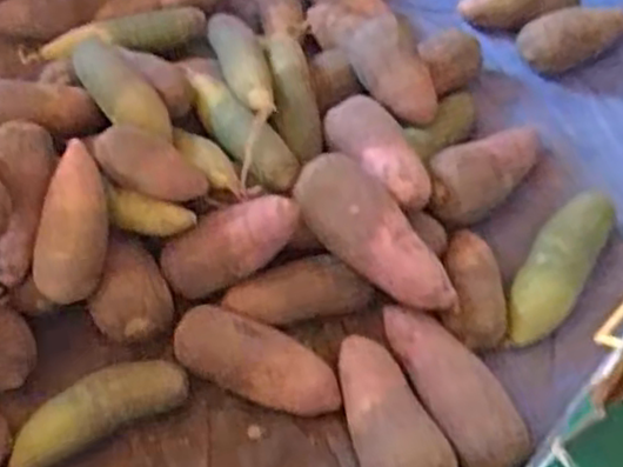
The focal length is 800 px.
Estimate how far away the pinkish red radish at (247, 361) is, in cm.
79.6
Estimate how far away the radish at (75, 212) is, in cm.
79.8
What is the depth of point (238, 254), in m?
0.80
